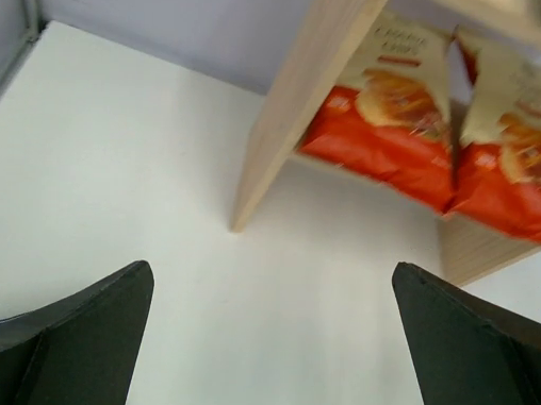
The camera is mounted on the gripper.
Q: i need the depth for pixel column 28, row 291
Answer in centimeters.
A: 48.8 cm.
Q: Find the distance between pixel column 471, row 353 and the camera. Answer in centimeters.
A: 9.1 cm.
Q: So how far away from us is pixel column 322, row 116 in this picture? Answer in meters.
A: 0.433 m.
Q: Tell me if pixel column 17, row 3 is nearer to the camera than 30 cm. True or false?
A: False.
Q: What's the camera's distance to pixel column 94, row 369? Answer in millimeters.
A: 101 mm.
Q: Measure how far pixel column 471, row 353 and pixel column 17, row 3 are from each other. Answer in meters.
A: 0.805 m.
